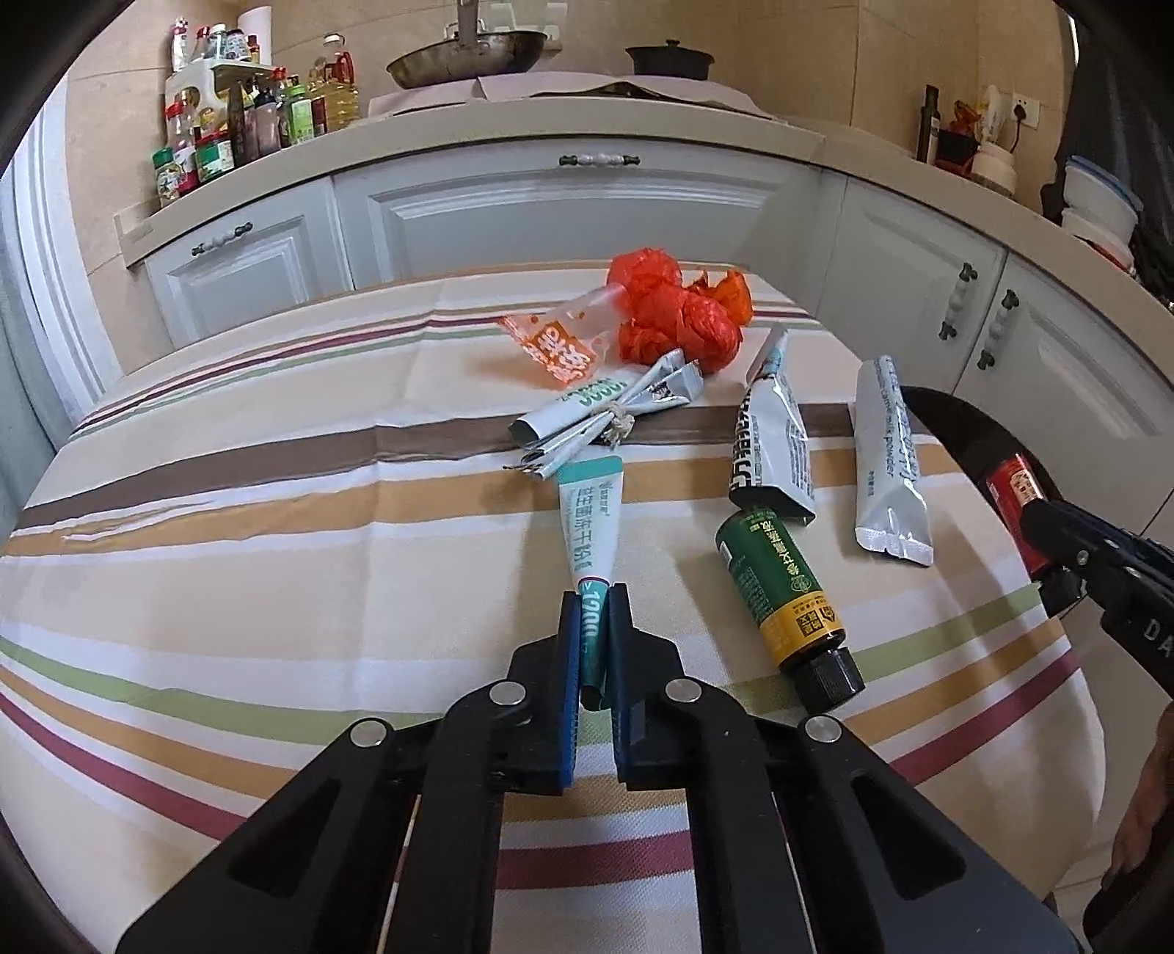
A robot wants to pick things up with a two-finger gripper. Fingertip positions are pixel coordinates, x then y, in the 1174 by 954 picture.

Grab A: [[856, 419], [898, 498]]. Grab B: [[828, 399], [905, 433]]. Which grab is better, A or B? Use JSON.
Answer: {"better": "B", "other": "too_narrow"}

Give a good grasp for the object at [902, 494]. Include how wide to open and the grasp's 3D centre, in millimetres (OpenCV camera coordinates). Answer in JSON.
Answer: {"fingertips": [[825, 442], [921, 468]], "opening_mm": 55, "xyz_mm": [133, -18, 182]}

